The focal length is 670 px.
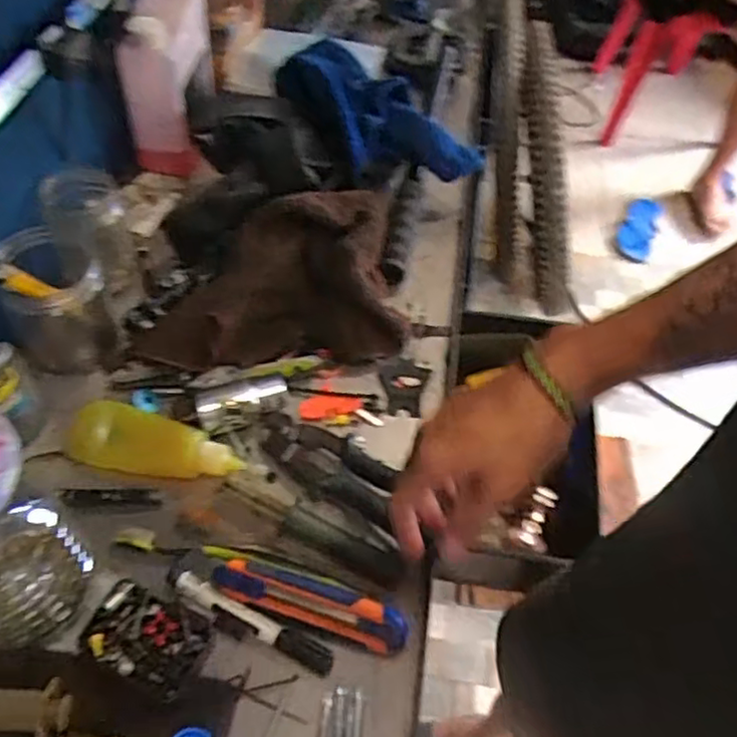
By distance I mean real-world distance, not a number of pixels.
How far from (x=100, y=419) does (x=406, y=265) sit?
1.132ft

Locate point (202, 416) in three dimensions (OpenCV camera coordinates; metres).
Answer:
(-0.146, 0.042, 0.585)

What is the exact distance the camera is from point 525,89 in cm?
146.1

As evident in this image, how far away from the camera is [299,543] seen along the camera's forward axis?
0.541 meters

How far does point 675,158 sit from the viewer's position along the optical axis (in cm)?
239.8

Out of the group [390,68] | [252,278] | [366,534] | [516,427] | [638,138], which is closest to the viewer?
[516,427]

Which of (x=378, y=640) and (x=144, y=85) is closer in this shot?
(x=378, y=640)

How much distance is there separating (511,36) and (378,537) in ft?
4.156

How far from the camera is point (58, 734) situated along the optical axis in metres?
0.450

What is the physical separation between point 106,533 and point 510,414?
0.346 m

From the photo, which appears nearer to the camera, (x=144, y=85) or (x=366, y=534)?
(x=366, y=534)

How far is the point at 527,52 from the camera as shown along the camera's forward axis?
1460mm

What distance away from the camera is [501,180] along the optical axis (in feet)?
4.648

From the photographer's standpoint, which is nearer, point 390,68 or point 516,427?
point 516,427

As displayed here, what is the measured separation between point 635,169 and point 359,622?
2.254 m

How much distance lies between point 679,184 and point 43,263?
7.456 ft

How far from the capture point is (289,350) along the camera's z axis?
25.73 inches

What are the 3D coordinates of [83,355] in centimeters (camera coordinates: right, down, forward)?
(-28.3, -1.3, 65.3)

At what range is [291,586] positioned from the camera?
508mm

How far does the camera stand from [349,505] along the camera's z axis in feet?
1.821

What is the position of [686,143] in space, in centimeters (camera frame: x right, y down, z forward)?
(110.2, -78.6, 241.2)

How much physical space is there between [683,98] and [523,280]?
1155 mm

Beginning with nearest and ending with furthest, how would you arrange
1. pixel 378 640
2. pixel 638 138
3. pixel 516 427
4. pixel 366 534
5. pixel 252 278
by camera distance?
pixel 516 427 → pixel 378 640 → pixel 366 534 → pixel 252 278 → pixel 638 138
